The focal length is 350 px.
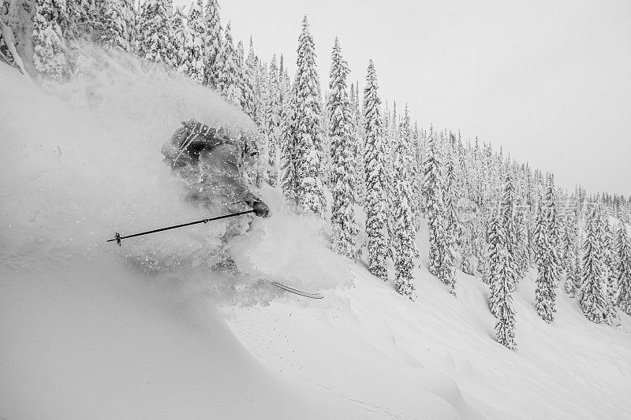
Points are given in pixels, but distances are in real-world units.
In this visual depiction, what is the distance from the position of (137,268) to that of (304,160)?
1887cm

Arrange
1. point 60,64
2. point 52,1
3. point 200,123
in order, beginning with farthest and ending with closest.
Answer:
1. point 52,1
2. point 60,64
3. point 200,123

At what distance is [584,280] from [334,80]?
4564 centimetres

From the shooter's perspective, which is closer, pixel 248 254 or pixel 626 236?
pixel 248 254

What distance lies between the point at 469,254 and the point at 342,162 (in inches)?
1268

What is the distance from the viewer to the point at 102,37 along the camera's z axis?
584 inches

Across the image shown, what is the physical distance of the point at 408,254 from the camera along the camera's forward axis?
84.2 feet

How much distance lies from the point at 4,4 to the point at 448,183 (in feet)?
143

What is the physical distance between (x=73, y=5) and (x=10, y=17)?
478 cm

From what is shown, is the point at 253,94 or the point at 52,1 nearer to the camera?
the point at 52,1

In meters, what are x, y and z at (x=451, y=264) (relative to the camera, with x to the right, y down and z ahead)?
(13.57, 5.43, 35.06)

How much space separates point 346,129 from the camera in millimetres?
25219

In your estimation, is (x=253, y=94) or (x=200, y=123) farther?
(x=253, y=94)

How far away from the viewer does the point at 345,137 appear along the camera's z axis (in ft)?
82.5

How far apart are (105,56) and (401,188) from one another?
25.5 m

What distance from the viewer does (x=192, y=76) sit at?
20938 mm

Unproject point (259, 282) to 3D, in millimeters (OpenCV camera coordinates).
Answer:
(-824, 1061, 5141)

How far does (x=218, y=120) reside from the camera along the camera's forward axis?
15.2 feet

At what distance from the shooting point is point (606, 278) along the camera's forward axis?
161 feet

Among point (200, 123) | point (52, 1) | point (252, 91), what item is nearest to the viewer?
point (200, 123)

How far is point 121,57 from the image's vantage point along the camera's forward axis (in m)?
4.77

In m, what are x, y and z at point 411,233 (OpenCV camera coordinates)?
(7.38, 1.82, 27.09)

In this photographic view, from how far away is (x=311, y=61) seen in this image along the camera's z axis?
24219 millimetres
